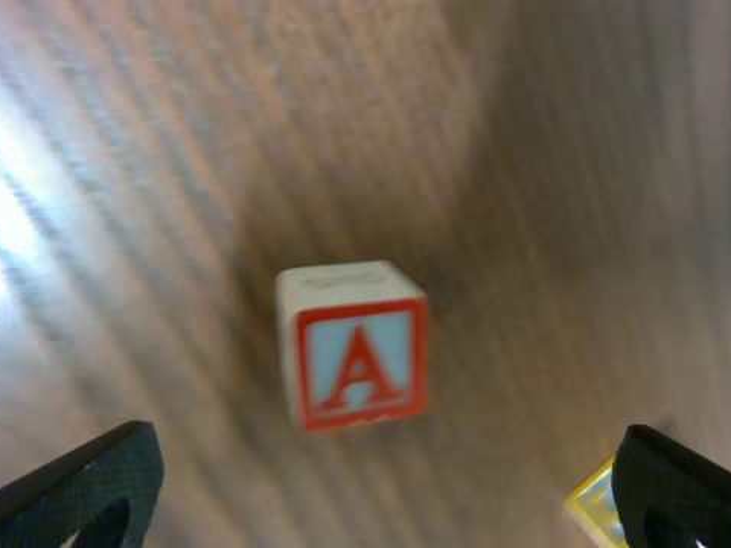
> How far does the camera sit from the point at (x=186, y=431) (centimetres)?
~13.8 cm
> Point to any block, then give the depth in centimetres.
(x=355, y=349), 11.0 cm
